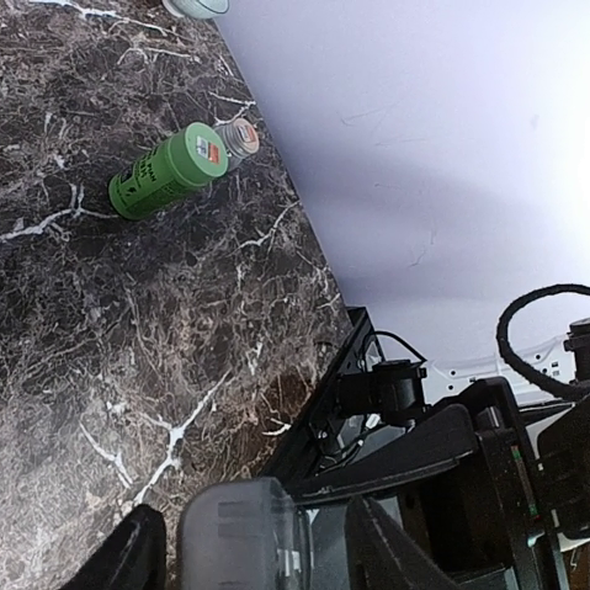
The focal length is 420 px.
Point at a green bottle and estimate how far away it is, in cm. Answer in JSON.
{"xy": [190, 159], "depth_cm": 30.9}
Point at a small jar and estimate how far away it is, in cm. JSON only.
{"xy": [239, 136], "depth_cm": 38.7}
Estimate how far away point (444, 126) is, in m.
0.57
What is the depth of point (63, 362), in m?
0.30
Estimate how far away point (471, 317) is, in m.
0.69
